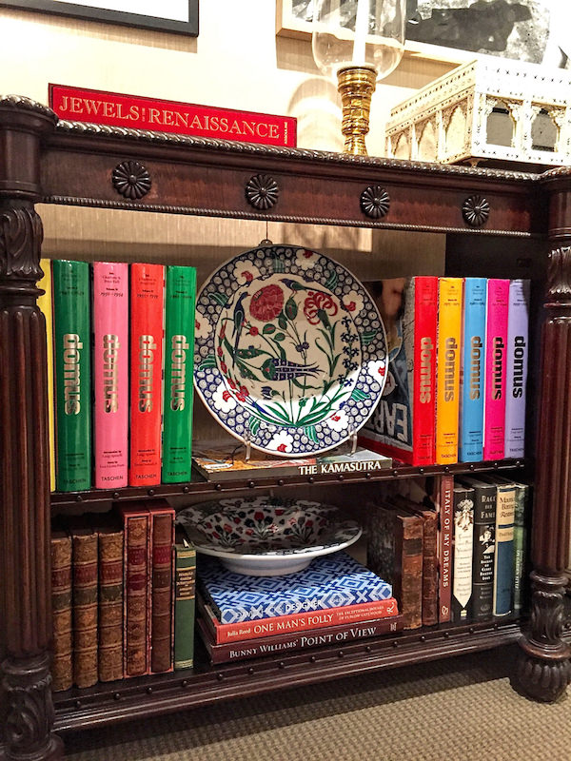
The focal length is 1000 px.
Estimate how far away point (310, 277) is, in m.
1.630
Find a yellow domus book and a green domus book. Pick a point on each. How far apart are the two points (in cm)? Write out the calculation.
Yellow domus book: pixel (49, 358), depth ≈ 134.1 cm
Green domus book: pixel (73, 374), depth ≈ 135.1 cm
Difference across the image ≈ 3.7 cm
Depth difference = 135.1 - 134.1 = 1.0 cm
Straight-line distance = √(difference across the image² + depth difference²) = √(3.7² + 1.0²) = 3.8 cm
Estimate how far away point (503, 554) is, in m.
1.633
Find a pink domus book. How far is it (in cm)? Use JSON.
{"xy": [110, 372], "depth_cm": 137.6}
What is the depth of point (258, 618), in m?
1.482
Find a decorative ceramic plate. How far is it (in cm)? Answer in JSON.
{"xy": [287, 350], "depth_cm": 162.4}
